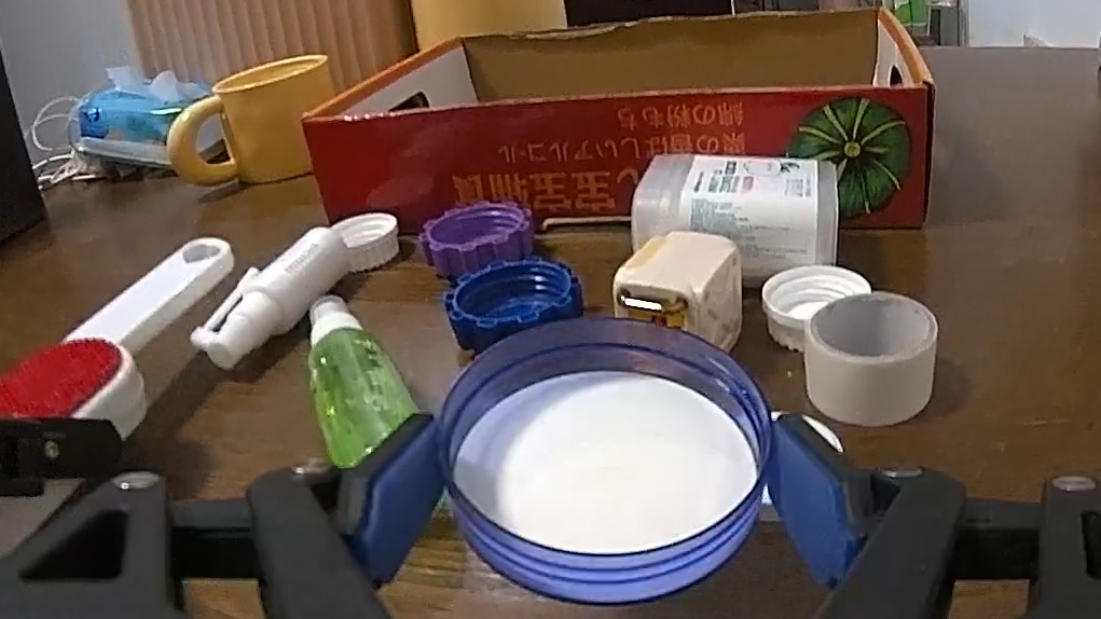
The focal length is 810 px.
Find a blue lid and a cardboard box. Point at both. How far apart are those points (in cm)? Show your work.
Blue lid: at (552, 293), depth ≈ 32.5 cm
Cardboard box: at (559, 123), depth ≈ 38.2 cm
Offset in the image plane ≈ 7.8 cm
Depth offset = 38.2 - 32.5 = 5.7 cm
Total distance = √(offset in the image plane² + depth offset²) = √(7.8² + 5.7²) = 9.7 cm
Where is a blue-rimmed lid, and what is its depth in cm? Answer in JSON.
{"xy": [570, 347], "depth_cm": 16.2}
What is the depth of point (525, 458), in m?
0.144
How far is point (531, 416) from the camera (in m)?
0.153
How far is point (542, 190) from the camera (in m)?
0.401
